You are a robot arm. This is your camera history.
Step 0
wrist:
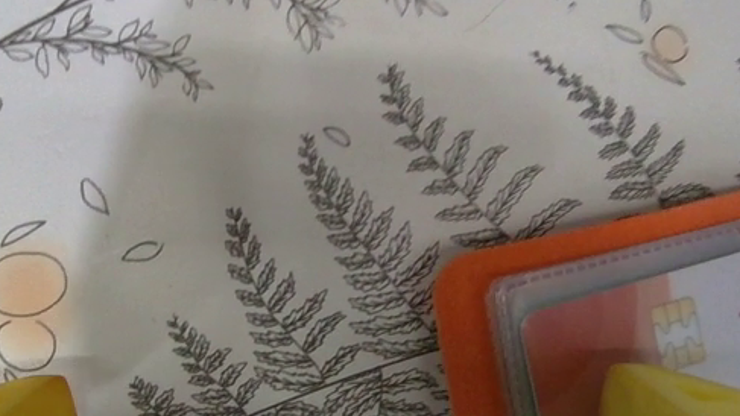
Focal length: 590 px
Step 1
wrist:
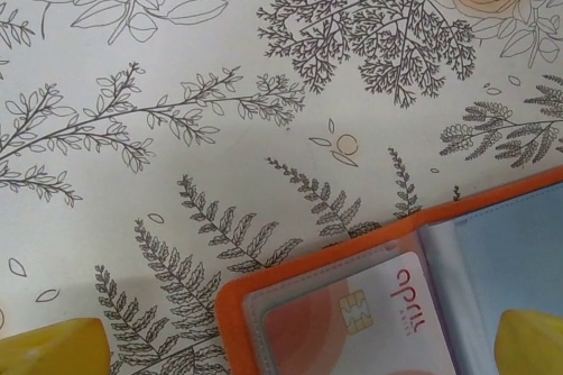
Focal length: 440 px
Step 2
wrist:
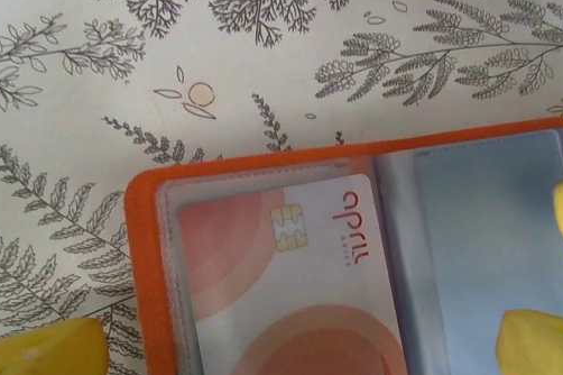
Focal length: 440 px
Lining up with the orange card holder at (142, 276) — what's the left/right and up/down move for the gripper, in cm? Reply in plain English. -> 4 centimeters to the left and 0 centimeters up in the end effector's frame.
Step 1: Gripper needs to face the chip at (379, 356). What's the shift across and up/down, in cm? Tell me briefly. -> Slide 2 centimeters to the right and 4 centimeters down.
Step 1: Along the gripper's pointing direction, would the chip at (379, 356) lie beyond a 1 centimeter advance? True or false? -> True.
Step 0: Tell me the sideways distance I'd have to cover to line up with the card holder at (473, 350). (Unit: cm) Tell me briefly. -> For the card holder at (473, 350): 2 centimeters to the right.
